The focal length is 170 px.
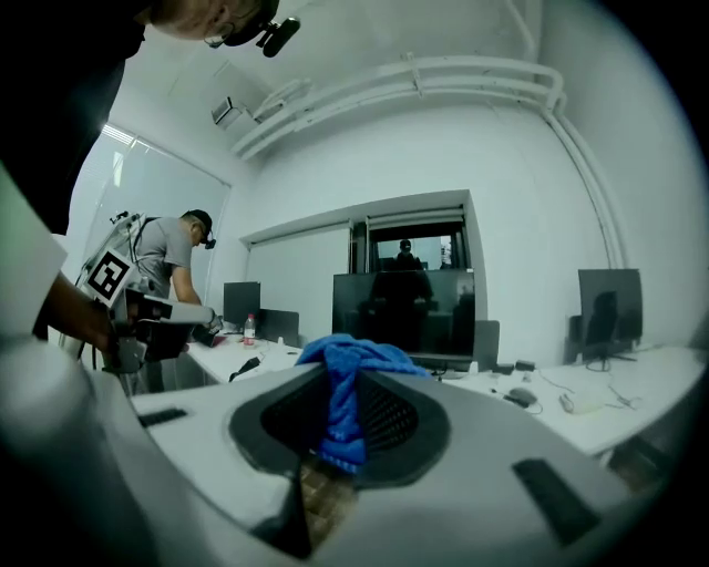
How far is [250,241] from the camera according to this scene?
5.863 ft

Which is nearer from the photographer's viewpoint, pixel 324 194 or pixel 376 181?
pixel 376 181

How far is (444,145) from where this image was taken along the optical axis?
91.7cm

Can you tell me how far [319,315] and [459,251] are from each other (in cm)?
113.7

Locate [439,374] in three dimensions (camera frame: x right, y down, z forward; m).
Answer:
(0.428, 0.430, 0.656)

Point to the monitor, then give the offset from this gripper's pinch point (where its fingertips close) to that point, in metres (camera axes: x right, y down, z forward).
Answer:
[404,309], offset (0.247, 0.061, 0.552)

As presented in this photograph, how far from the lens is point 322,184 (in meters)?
1.31

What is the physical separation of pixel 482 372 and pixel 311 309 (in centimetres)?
118.3

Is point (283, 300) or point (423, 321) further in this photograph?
point (283, 300)

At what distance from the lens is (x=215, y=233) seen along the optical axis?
4.852 feet

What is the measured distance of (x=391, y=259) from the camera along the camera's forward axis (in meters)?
1.27

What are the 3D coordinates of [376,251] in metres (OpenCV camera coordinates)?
(0.240, -0.240, 1.325)

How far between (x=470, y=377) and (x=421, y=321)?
37.3 cm

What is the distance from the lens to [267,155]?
6.321 feet

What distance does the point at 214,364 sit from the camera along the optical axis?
23.86 inches

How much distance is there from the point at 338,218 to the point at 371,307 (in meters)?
0.87

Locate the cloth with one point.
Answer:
(342, 399)

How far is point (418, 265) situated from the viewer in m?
1.19

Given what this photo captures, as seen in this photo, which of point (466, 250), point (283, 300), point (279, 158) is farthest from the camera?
point (279, 158)
